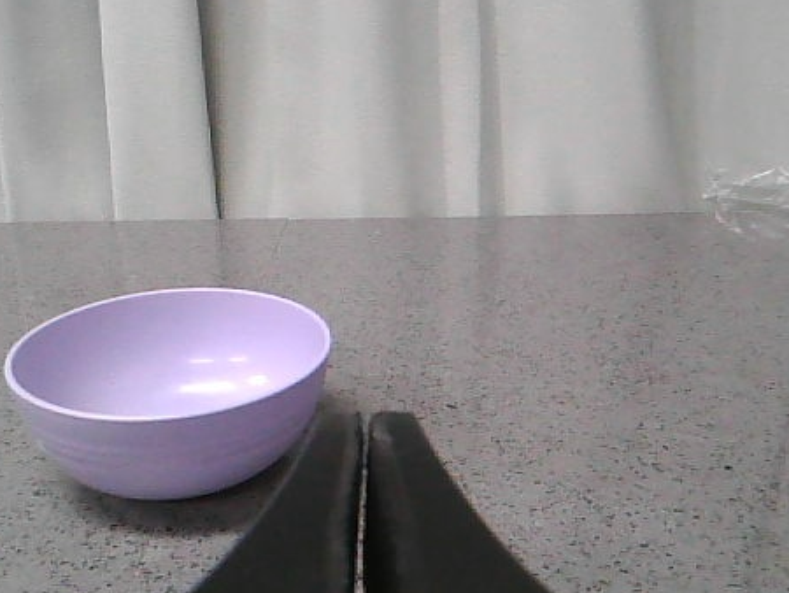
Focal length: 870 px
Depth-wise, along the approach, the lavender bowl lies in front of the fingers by 10.3 in.
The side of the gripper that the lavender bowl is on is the left.
